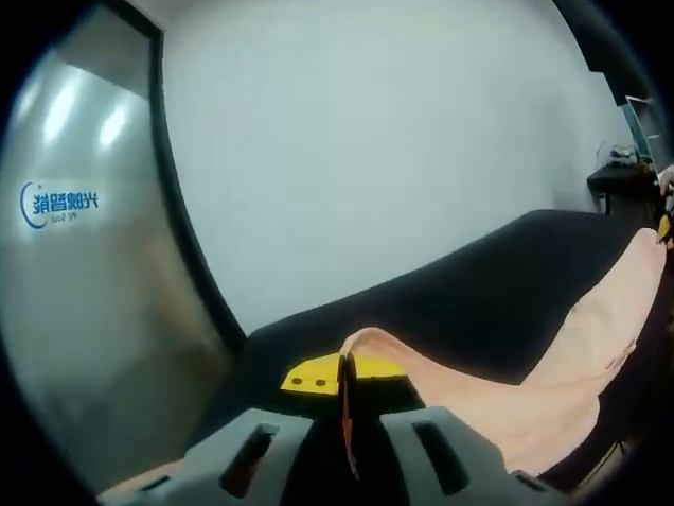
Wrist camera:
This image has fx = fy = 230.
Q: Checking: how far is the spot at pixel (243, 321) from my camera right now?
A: The depth is 27.7 in.
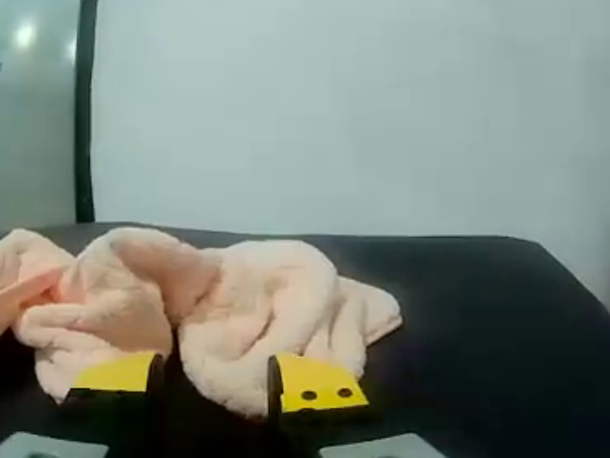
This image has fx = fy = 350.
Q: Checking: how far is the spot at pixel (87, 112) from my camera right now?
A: The depth is 39.4 in.
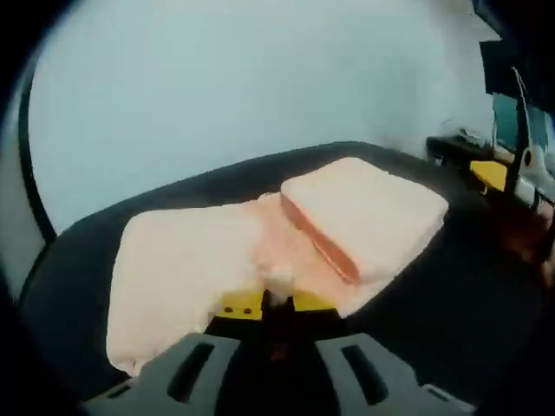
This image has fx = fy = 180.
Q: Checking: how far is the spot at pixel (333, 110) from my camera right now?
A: The depth is 21.6 in.
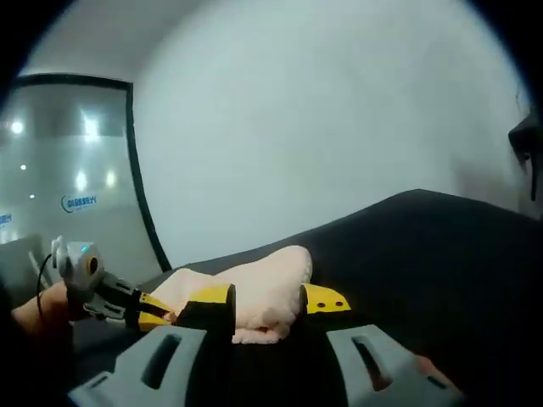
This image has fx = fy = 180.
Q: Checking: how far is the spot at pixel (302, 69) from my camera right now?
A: The depth is 18.6 in.
